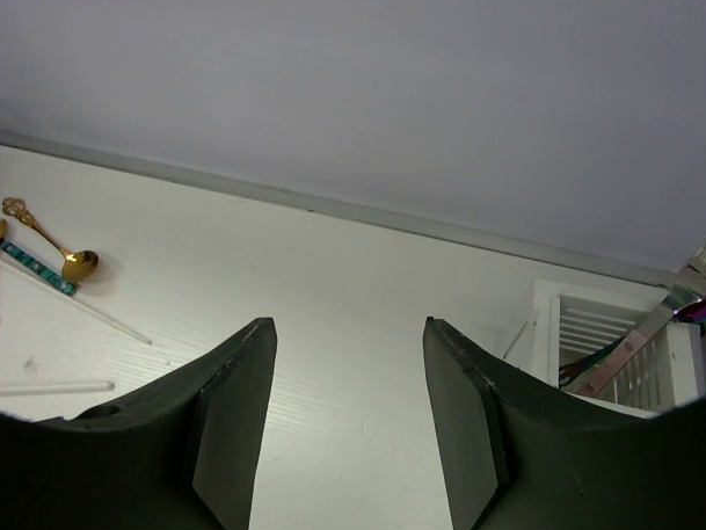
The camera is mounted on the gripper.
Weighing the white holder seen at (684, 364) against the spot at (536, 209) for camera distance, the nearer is the white holder seen at (684, 364).
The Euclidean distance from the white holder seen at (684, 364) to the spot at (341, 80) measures 13.9 inches.
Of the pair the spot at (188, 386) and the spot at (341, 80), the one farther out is the spot at (341, 80).
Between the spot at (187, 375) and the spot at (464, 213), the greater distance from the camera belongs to the spot at (464, 213).
